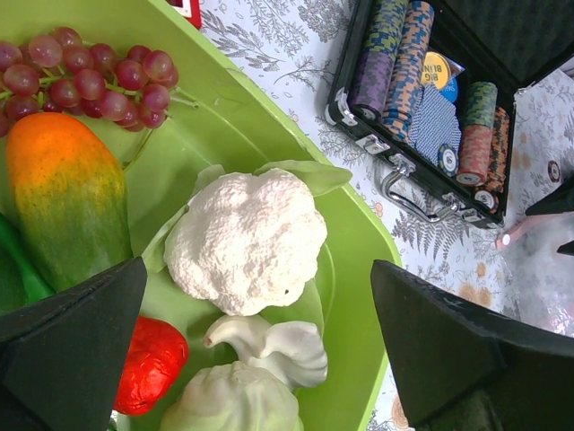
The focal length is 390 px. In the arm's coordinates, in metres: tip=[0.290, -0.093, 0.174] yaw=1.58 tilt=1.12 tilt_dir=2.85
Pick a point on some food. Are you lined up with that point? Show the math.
Food: at (63, 166)
Where the gripper would land if lowered vertically: (143, 274)
Error right in the picture ~ -0.063 m
Error up in the picture ~ 0.057 m
Picture right, in the arm's axes = (cos(yaw), sin(yaw)) = (cos(1.58), sin(1.58)) = (-0.009, 1.000)
Picture up, in the arm's axes = (-sin(yaw), cos(yaw)) = (-1.000, -0.009)
Move = error right * picture right + error up * picture up = -0.063 * (-0.009, 1.000) + 0.057 * (-1.000, -0.009) = (-0.056, -0.064) m
Goal = tip + move = (0.290, -0.093) + (-0.056, -0.064) = (0.234, -0.157) m
Distance to move = sqrt((-0.056)**2 + (-0.064)**2) = 0.085 m
Lined up (within 0.02 m)? 0.085 >= 0.02, so no
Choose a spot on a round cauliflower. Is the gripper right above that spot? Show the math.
Round cauliflower: at (245, 240)
Where the gripper would land if lowered vertically: (143, 274)
Error right in the picture ~ 0.041 m
Error up in the picture ~ 0.021 m
Picture right, in the arm's axes = (cos(yaw), sin(yaw)) = (cos(1.58), sin(1.58)) = (-0.009, 1.000)
Picture up, in the arm's axes = (-sin(yaw), cos(yaw)) = (-1.000, -0.009)
Move = error right * picture right + error up * picture up = 0.041 * (-0.009, 1.000) + 0.021 * (-1.000, -0.009) = (-0.021, 0.041) m
Goal = tip + move = (0.290, -0.093) + (-0.021, 0.041) = (0.269, -0.052) m
Distance to move = sqrt((-0.021)**2 + 0.041**2) = 0.046 m
Lined up (within 0.02 m)? 0.046 >= 0.02, so no
